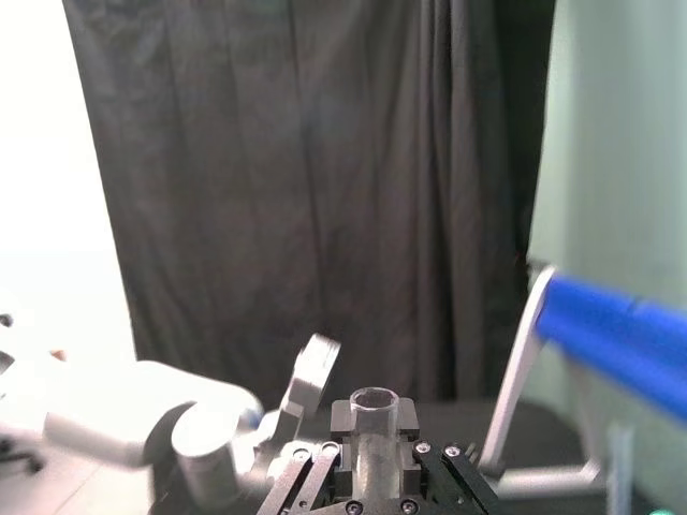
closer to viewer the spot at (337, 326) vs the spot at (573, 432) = The spot at (573, 432).
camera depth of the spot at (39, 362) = 0.441 m.
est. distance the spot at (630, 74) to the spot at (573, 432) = 0.723 m.
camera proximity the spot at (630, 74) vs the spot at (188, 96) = The spot at (630, 74).
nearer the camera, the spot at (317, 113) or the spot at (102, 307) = The spot at (317, 113).
